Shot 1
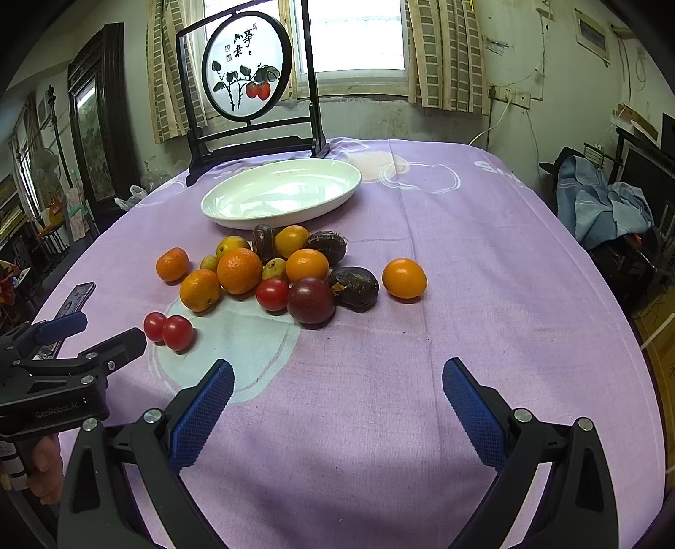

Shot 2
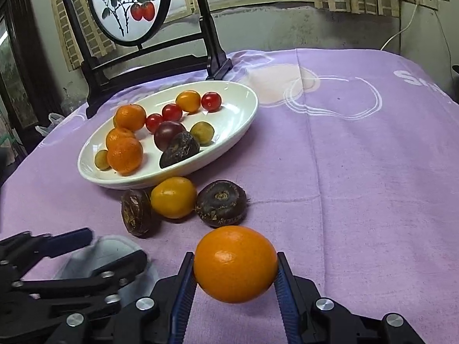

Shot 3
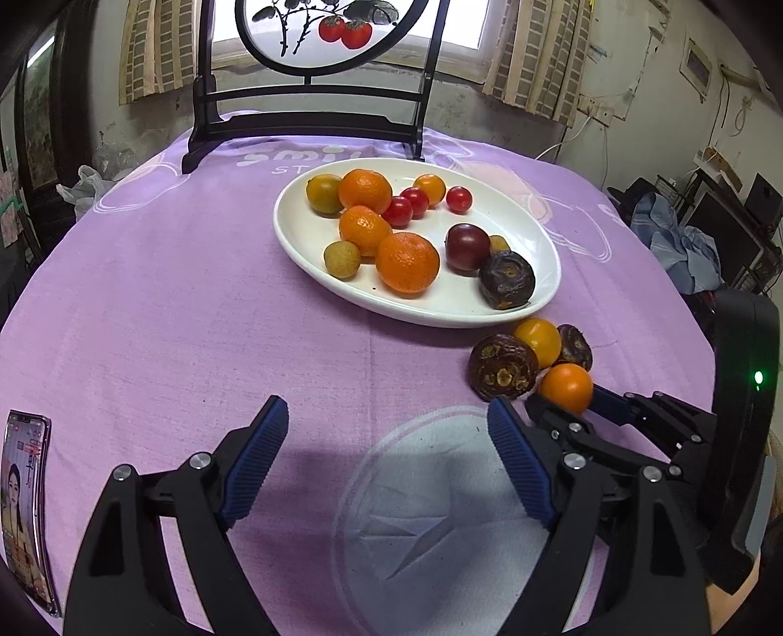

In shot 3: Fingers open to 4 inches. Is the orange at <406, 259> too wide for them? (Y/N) N
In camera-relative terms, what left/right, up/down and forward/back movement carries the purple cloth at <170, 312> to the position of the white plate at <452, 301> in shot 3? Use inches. 8.1 right, 0.3 up, 1.5 forward
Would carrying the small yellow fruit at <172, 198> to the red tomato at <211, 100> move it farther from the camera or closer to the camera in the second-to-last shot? farther
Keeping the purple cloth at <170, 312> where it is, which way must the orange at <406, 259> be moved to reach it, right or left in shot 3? left
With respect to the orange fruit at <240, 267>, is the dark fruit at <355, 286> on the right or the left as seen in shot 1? right
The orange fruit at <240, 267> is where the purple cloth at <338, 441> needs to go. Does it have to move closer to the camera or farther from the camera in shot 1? farther
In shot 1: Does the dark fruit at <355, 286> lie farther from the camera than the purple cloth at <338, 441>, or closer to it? farther
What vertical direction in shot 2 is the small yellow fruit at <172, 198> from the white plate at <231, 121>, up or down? down
